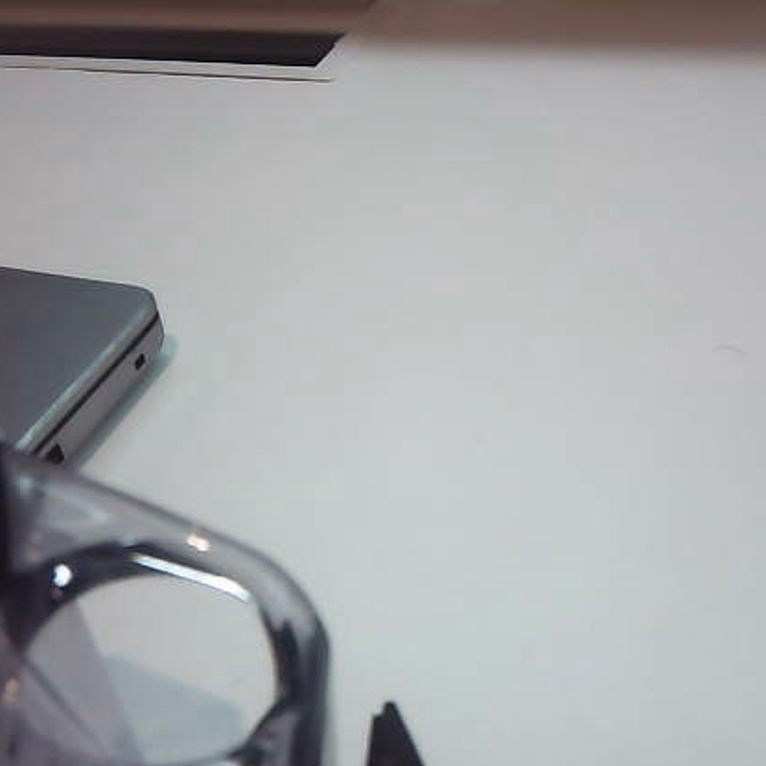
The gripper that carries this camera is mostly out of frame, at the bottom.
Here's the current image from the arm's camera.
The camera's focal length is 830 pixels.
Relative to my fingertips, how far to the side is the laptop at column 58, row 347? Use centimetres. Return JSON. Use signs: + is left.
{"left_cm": 9.5}
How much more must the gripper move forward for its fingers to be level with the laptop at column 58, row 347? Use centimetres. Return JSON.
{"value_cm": 14.7}
